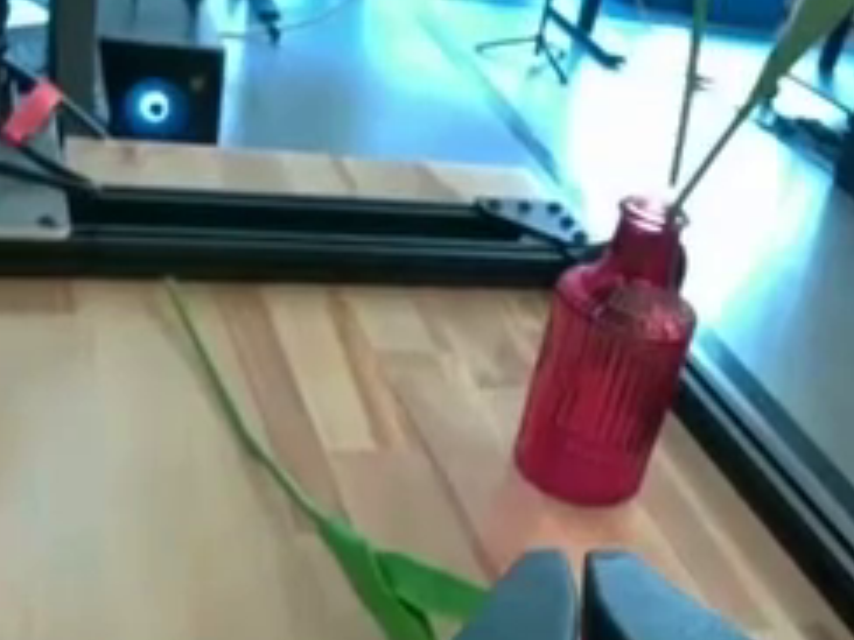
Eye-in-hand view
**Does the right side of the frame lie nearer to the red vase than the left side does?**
Yes.

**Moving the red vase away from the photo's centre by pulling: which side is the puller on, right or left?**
Right.

